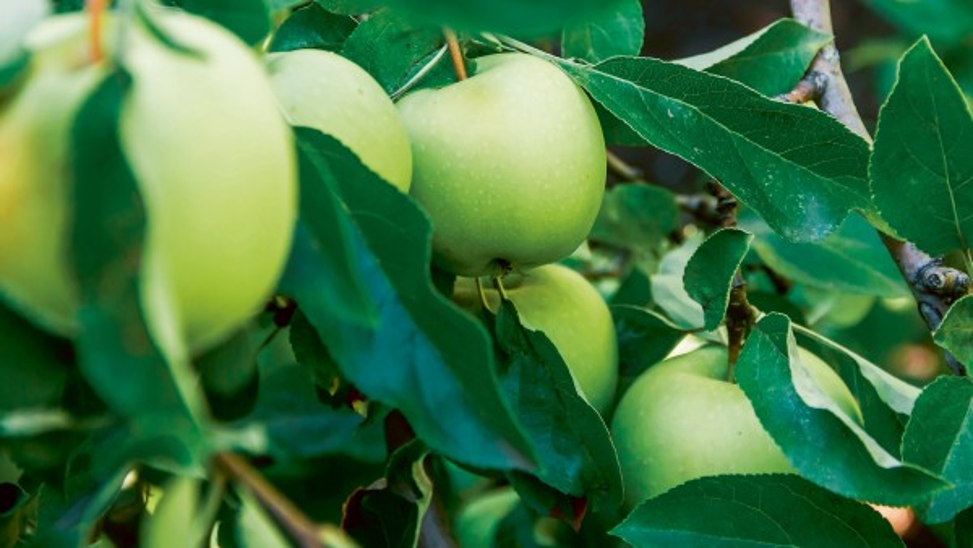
Operator: I want the one farther from the camera, the twig near column 737, row 289 or the spot at column 81, row 89.
1: the twig near column 737, row 289
2: the spot at column 81, row 89
Robot: 1
Operator: Is the apple leaf near column 119, row 281 or the apple near column 699, row 422 the nearer one?
1: the apple leaf
2: the apple
Robot: 1
Operator: Less than 40 inches from the camera: is that where the spot at column 458, row 396 is?
1: Yes
2: No
Robot: 1
Operator: Checking: how far is the spot at column 248, row 133 from my camera right now?
1: 31 inches
2: 16 inches
Robot: 2
Operator: The spot at column 159, row 198 is how far from the camera?
1: 10 inches
2: 16 inches
Robot: 2
Operator: Compute the norm of the vector from the twig near column 737, row 289 to the apple leaf near column 119, row 281.
1: 7 inches
2: 11 inches
3: 2 inches
4: 4 inches
Robot: 2
